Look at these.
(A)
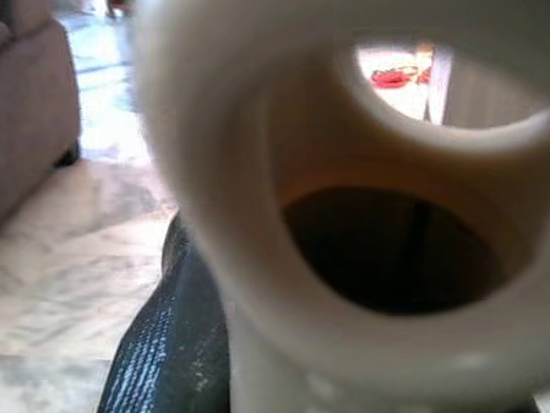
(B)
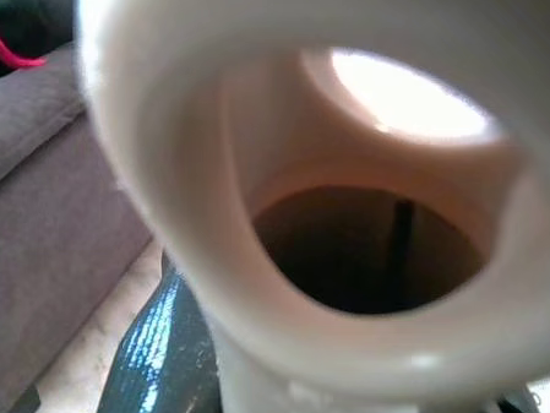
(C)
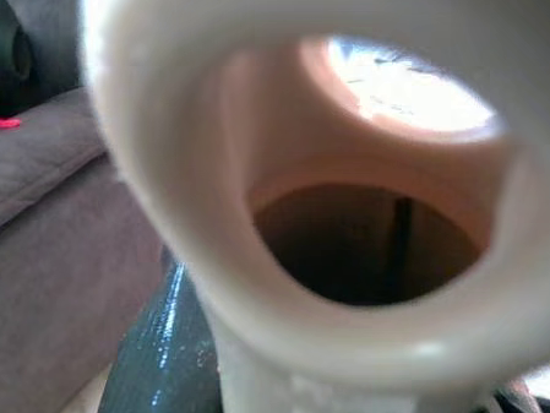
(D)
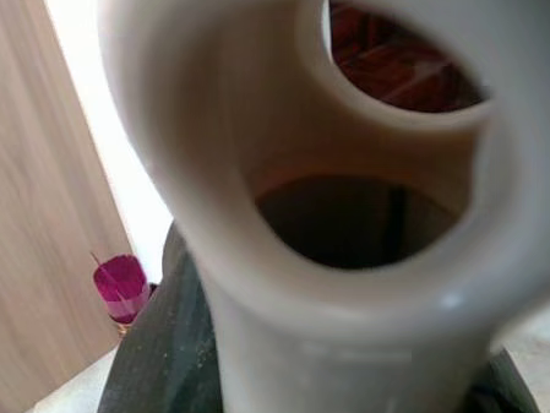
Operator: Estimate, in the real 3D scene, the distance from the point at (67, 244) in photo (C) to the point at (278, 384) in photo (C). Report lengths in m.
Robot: The distance separating the point at (67, 244) in photo (C) and the point at (278, 384) in photo (C) is roughly 0.749 m.
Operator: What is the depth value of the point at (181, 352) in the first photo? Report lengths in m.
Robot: The camera is separated from the point at (181, 352) in the first photo by 0.058 m.
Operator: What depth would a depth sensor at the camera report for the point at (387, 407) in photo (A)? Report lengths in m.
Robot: The z-distance from the camera to the point at (387, 407) in photo (A) is 0.048 m.
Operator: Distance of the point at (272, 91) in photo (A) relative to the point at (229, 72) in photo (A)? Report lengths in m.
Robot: Taking depth into account, the point at (229, 72) in photo (A) and the point at (272, 91) in photo (A) are 0.006 m apart.
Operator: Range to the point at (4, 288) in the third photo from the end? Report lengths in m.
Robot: In camera coordinates, the point at (4, 288) in the third photo from the end has a depth of 0.721 m.
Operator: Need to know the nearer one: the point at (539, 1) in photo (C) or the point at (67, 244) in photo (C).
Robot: Comparing the point at (539, 1) in photo (C) with the point at (67, 244) in photo (C), the nearer to the camera is the point at (539, 1) in photo (C).
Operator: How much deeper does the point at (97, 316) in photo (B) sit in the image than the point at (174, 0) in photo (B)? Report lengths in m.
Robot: Seen from the camera, the point at (97, 316) in photo (B) lies further off than the point at (174, 0) in photo (B) by about 1.022 m.
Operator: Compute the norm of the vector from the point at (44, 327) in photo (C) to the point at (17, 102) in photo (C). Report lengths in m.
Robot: The vector from the point at (44, 327) in photo (C) to the point at (17, 102) in photo (C) has a length of 0.345 m.
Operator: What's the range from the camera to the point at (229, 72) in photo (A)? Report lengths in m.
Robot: The camera sees the point at (229, 72) in photo (A) at a depth of 0.049 m.
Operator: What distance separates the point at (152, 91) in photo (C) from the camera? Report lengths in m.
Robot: The point at (152, 91) in photo (C) lies at roughly 0.046 m from the camera.
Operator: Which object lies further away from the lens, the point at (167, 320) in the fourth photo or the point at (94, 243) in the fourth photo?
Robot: Of the point at (167, 320) in the fourth photo and the point at (94, 243) in the fourth photo, the one farther from the camera is the point at (94, 243) in the fourth photo.
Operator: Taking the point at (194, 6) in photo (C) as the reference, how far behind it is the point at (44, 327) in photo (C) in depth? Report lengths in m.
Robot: Relative to the point at (194, 6) in photo (C), the point at (44, 327) in photo (C) is further back by 0.682 m.
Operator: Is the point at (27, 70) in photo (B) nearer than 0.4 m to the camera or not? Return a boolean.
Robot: False
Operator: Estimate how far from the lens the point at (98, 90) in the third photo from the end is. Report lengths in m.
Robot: The point at (98, 90) in the third photo from the end lies at roughly 0.047 m from the camera.
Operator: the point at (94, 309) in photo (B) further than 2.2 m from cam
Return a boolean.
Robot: False
